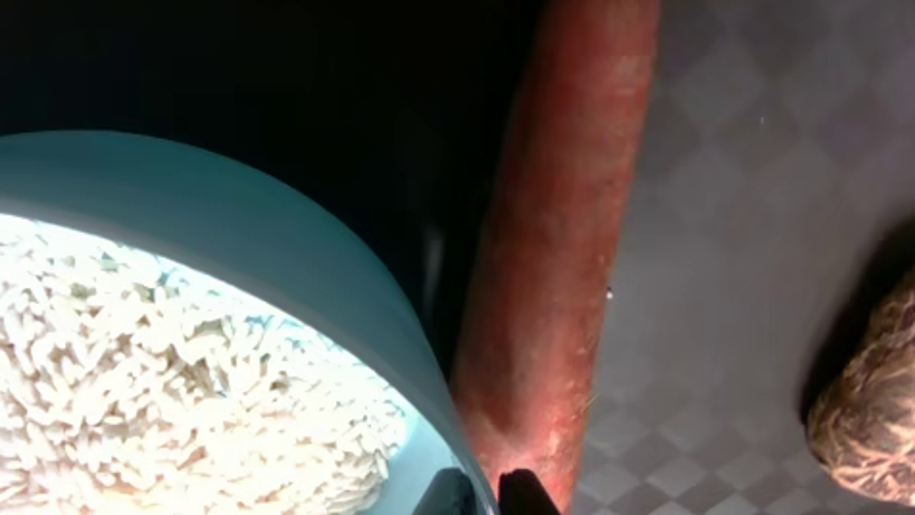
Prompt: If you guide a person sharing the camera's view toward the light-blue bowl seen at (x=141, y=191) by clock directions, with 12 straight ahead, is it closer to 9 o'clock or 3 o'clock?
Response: 9 o'clock

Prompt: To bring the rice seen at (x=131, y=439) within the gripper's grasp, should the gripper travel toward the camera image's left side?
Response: yes

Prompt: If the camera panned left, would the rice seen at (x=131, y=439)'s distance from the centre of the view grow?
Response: no

